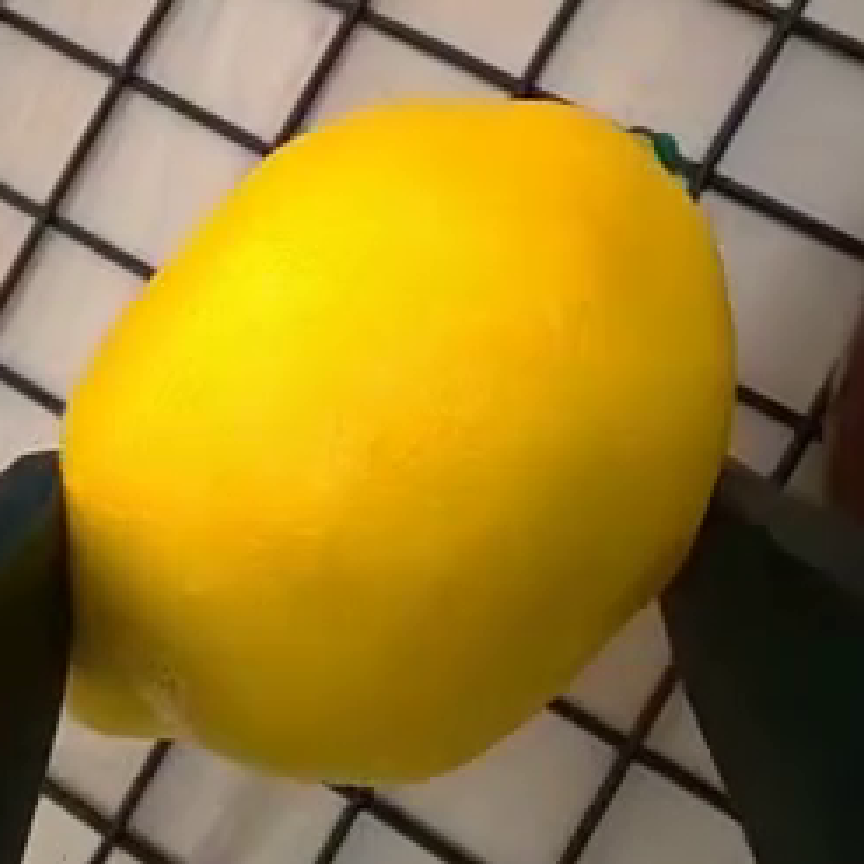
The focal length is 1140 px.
The true width of the lemon seen at (390, 442) is 52 mm.
The camera is separated from the lemon seen at (390, 442) by 78 mm.
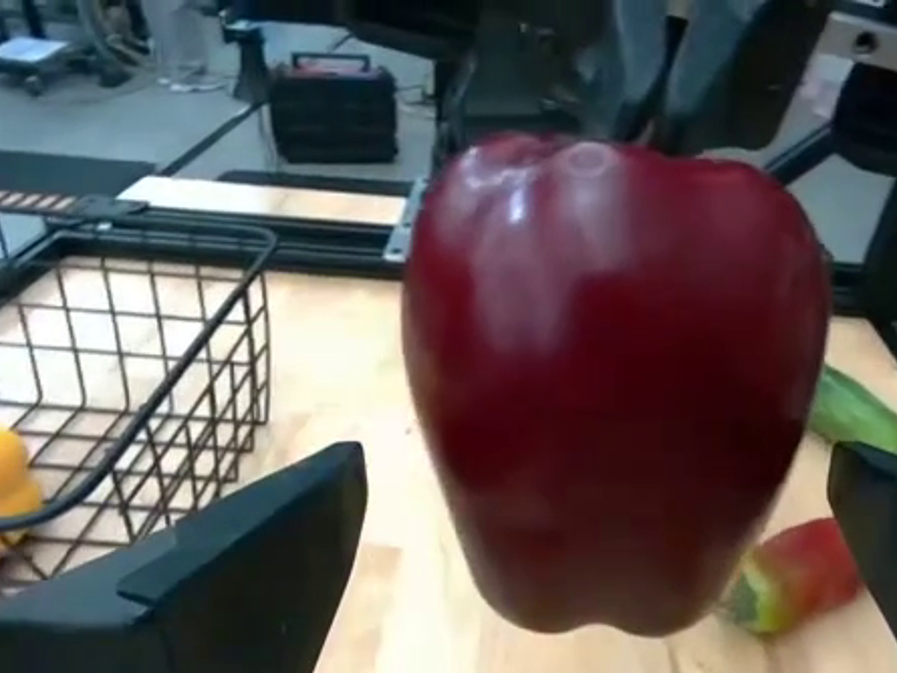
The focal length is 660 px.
The true width of the apple seen at (617, 383) is 60 mm.
The camera is separated from the apple seen at (617, 383) by 85 mm.
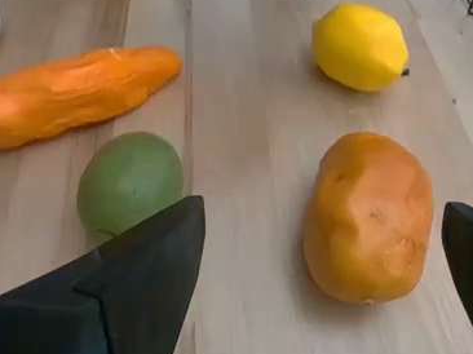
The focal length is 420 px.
The true width of the orange fruit seen at (368, 218) is 58 mm.
The camera is separated from the orange fruit seen at (368, 218) by 182 mm.
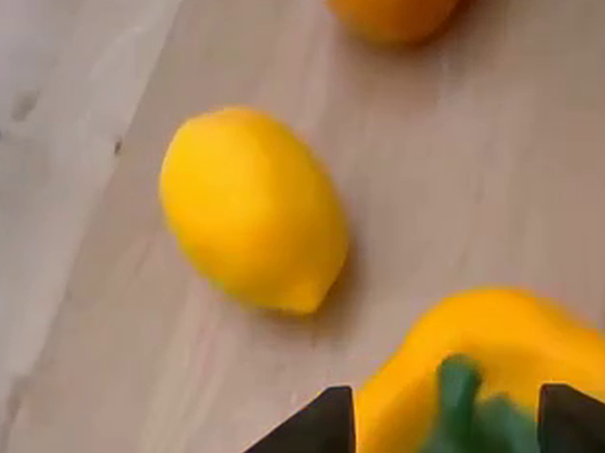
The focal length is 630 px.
The true width of the small yellow lemon seen at (253, 210) is 63 mm.
The camera is separated from the small yellow lemon seen at (253, 210) by 173 mm.
